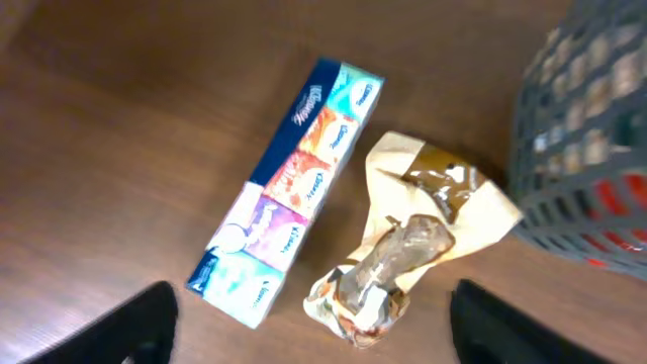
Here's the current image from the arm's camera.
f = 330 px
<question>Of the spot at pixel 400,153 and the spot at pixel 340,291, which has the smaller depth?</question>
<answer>the spot at pixel 340,291</answer>
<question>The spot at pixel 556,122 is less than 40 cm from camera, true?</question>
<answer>yes</answer>
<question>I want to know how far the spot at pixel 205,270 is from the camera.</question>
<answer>about 28.9 cm</answer>
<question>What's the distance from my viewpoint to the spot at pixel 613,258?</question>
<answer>about 22.1 cm</answer>
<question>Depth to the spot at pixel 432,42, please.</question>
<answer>about 41.2 cm</answer>
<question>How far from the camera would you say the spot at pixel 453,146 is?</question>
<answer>about 37.5 cm</answer>
